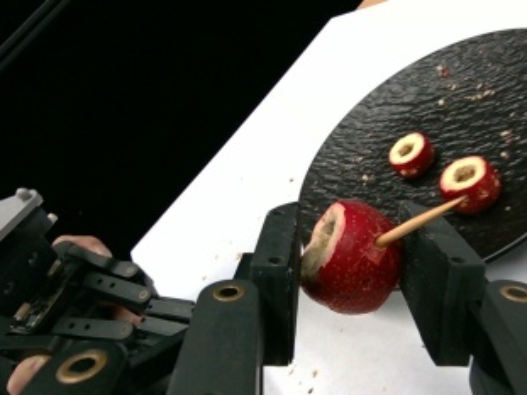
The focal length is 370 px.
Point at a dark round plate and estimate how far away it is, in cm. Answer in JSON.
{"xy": [507, 97], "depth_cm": 23.1}
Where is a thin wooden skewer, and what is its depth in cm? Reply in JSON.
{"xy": [424, 217], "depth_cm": 8.8}
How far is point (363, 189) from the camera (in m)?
0.273
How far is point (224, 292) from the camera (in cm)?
6.9
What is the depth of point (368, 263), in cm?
8.8
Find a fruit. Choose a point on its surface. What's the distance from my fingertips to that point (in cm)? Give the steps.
Where the fingertips would meet: pixel (347, 224), depth ≈ 11.2 cm
Fruit: pixel (349, 267), depth ≈ 8.7 cm
Forward = object depth - fingertip depth = 8.7 - 11.2 = -2.5 cm
Right of the fingertips ≈ -0.1 cm
Down from the fingertips ≈ 0.9 cm
Total distance = √(forward² + right² + down²) = √((-2.5)² + (-0.1)² + 0.9²) = 2.7 cm
